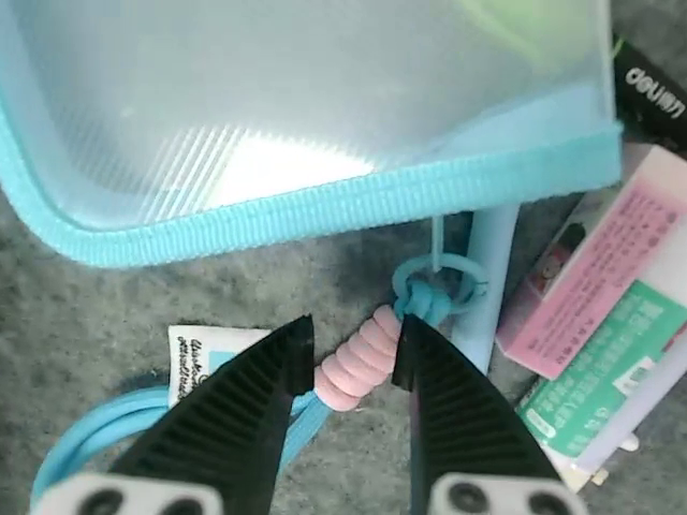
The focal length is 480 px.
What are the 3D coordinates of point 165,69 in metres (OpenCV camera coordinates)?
(-0.052, -0.052, 0.134)

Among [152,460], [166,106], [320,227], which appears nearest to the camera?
[152,460]

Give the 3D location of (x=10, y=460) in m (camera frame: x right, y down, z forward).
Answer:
(-0.131, 0.077, 0.183)

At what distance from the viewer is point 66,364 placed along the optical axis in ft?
0.543

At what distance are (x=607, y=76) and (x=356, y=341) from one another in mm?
99

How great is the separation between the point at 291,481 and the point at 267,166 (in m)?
0.110

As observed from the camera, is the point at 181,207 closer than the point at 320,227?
No

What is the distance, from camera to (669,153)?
0.385 ft

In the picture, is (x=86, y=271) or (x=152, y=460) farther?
(x=86, y=271)

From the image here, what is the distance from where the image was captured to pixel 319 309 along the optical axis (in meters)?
0.151

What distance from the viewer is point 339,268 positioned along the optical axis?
0.484ft

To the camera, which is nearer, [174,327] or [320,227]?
[320,227]

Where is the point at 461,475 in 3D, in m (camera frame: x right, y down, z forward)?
(0.018, 0.036, 0.080)

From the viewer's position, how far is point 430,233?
0.471 feet

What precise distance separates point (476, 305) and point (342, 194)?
6.1cm

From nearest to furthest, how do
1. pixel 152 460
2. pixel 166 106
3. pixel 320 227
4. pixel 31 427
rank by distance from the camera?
pixel 152 460 → pixel 320 227 → pixel 166 106 → pixel 31 427

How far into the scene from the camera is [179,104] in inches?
5.36

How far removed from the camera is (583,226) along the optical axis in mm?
129

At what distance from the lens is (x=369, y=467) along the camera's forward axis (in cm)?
16.6

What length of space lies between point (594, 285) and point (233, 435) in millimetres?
98

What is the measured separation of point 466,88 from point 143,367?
13.4cm

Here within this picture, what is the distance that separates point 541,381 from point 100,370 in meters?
0.144

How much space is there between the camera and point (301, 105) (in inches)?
5.23
